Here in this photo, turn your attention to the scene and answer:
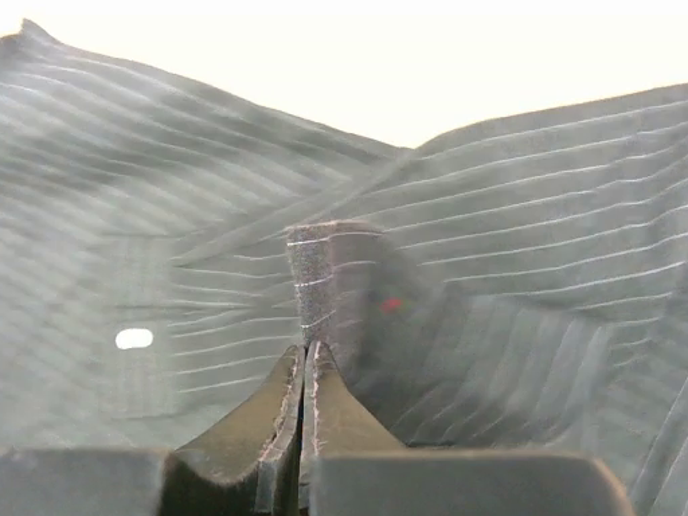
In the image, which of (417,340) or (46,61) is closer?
(417,340)

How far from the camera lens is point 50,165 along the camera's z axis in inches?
14.09

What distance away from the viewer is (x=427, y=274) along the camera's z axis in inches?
11.67

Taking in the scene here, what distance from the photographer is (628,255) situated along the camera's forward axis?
283 millimetres

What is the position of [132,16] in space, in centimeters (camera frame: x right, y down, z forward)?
(-14.3, -16.3, 36.2)

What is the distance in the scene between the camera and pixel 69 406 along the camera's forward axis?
13.17 inches

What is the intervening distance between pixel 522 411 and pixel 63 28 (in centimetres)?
38.9

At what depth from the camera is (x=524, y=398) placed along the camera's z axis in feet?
0.92

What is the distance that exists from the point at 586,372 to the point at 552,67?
16.9 cm

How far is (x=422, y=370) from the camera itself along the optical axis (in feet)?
0.94

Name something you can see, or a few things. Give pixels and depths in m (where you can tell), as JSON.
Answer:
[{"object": "cloth", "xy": [328, 277]}, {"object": "pale button", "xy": [132, 339], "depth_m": 0.329}, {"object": "tiny red tag", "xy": [391, 305], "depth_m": 0.285}]

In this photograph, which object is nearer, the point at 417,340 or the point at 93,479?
the point at 93,479

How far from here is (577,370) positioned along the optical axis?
0.914 ft

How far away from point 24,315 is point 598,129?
0.38 metres

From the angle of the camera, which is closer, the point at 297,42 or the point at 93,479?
the point at 93,479

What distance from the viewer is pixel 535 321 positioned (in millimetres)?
285

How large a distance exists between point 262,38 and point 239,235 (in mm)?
127

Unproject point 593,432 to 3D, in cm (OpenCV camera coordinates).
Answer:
(12.9, 9.0, 27.3)
